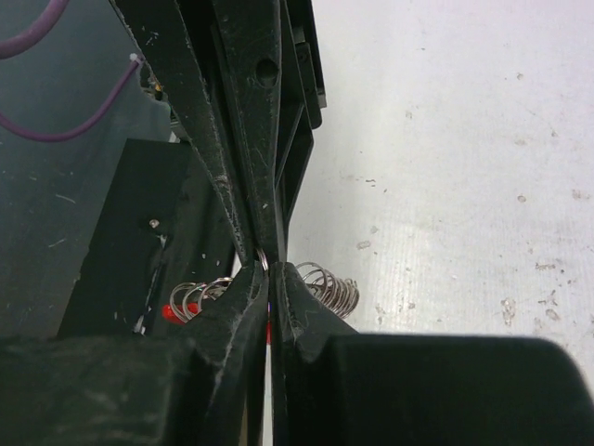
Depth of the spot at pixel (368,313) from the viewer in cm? 32.8 cm
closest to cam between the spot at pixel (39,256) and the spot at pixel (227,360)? The spot at pixel (227,360)
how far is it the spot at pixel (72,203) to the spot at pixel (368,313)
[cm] 29.5 cm
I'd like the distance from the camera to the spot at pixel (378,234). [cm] 35.4 cm
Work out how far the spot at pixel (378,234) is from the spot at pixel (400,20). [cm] 25.5 cm
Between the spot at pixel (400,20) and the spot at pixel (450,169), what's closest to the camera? The spot at pixel (450,169)
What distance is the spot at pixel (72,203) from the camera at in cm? 37.9 cm
